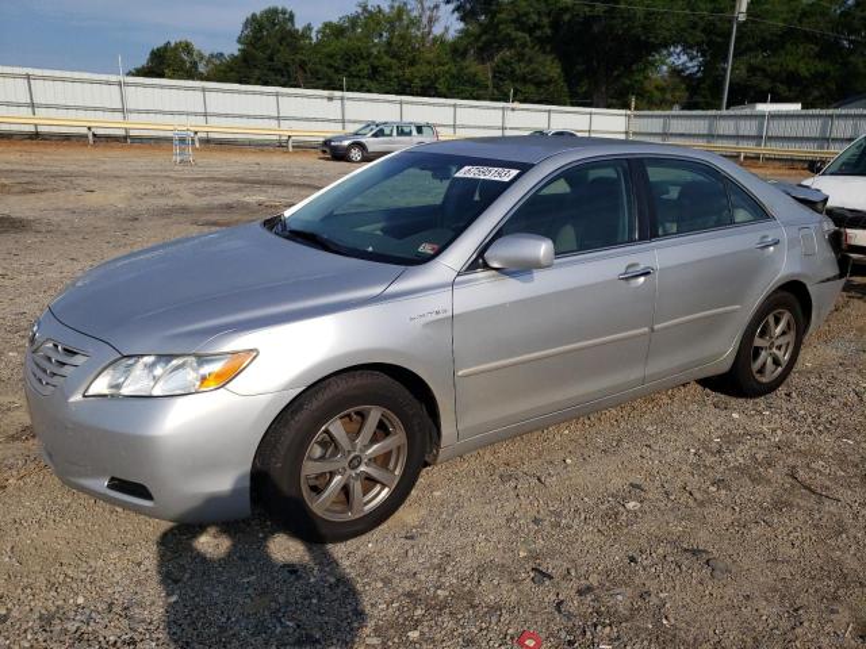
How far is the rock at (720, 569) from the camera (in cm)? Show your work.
Edge pixels: (707, 566), (732, 566)
True size ≈ 10.2 cm
Size in the image = 732 − 707 = 25 px
Focal length ≈ 750 px
Depth = focal length × true size ÷ size in the image = 750 × 10.2 ÷ 25 = 306.0 cm
